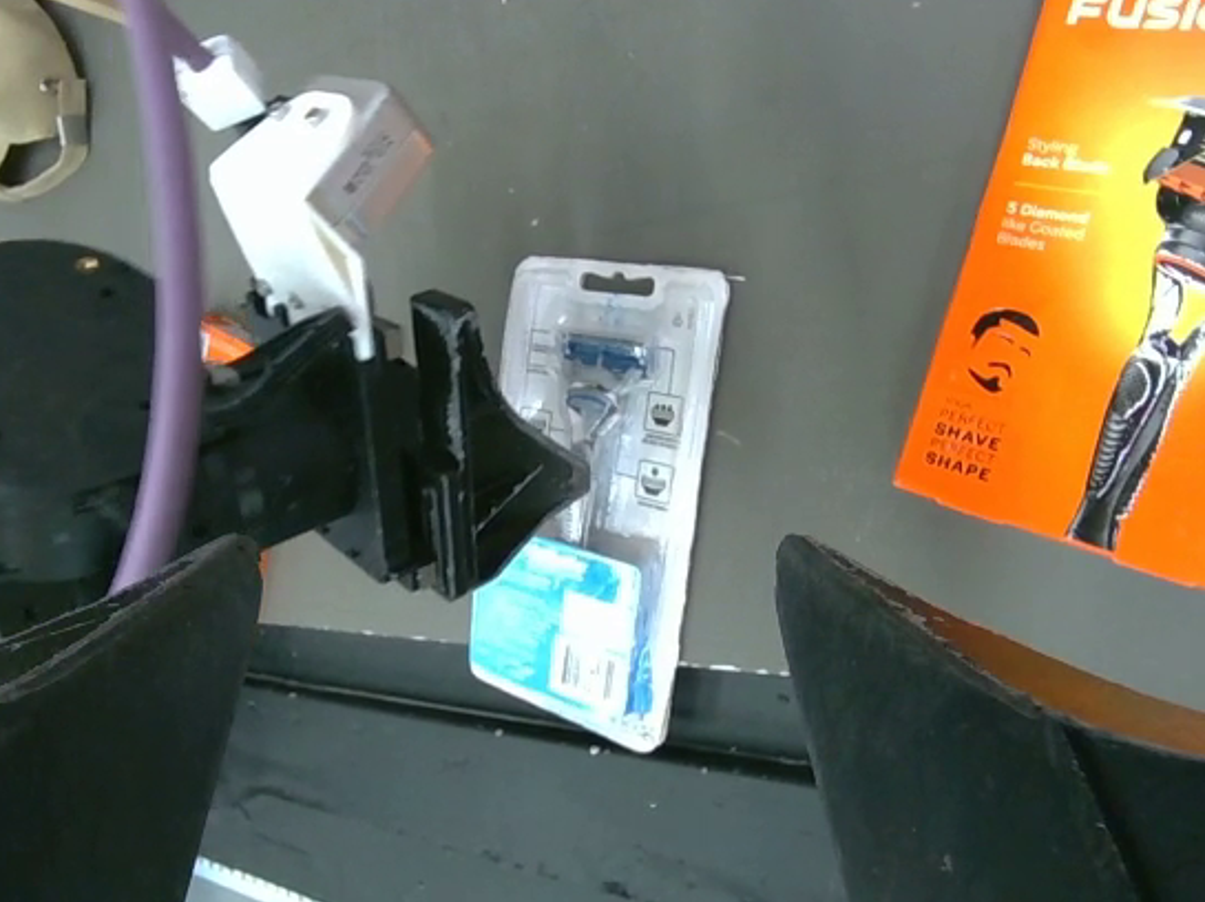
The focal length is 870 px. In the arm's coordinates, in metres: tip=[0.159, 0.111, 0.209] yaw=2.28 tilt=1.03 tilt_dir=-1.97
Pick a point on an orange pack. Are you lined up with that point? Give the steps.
Orange pack: pixel (1080, 414)
Spot straight below the gripper: (847, 493)
Error right in the picture ≈ 0.074 m
Error up in the picture ≈ 0.028 m
Picture right, in the arm's axes = (cos(yaw), sin(yaw)) = (cos(2.28), sin(2.28)) = (-0.651, 0.759)
Picture up, in the arm's axes = (-sin(yaw), cos(yaw)) = (-0.759, -0.651)
Move = error right · picture right + error up · picture up = 0.074 · (-0.651, 0.759) + 0.028 · (-0.759, -0.651) = (-0.069, 0.038) m
Target = tip + move = (0.159, 0.111) + (-0.069, 0.038) = (0.090, 0.149) m
Length of the move = √((-0.069)² + 0.038²) = 0.079 m
Lined up (within 0.02 m)? 0.079 ≥ 0.02, so no
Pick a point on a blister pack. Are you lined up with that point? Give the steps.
Blister pack: pixel (609, 343)
Spot straight below the gripper: (847, 493)
Error right in the picture ≈ -0.097 m
Error up in the picture ≈ 0.059 m
Picture right, in the arm's axes = (cos(yaw), sin(yaw)) = (cos(2.28), sin(2.28)) = (-0.651, 0.759)
Picture up, in the arm's axes = (-sin(yaw), cos(yaw)) = (-0.759, -0.651)
Move = error right · picture right + error up · picture up = -0.097 · (-0.651, 0.759) + 0.059 · (-0.759, -0.651) = (0.018, -0.112) m
Target = tip + move = (0.159, 0.111) + (0.018, -0.112) = (0.177, -0.001) m
Length of the move = √(0.018² + (-0.112)²) = 0.113 m
Lined up (within 0.02 m)? 0.113 ≥ 0.02, so no
